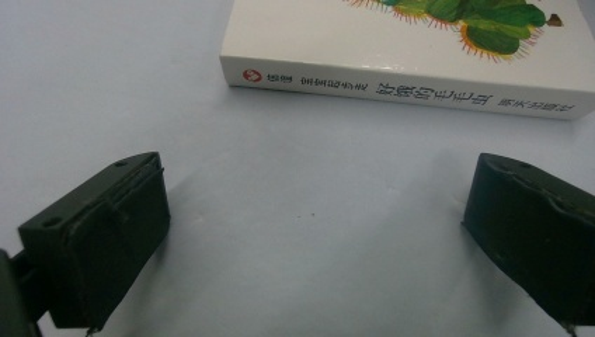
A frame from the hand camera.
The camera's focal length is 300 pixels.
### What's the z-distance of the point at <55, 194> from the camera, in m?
about 0.095 meters

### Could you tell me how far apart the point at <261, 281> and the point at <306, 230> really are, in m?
about 0.019 meters

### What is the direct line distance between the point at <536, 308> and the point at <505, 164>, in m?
about 0.045 meters

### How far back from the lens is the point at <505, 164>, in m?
about 0.073 meters

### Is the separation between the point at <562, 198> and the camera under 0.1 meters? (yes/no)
yes

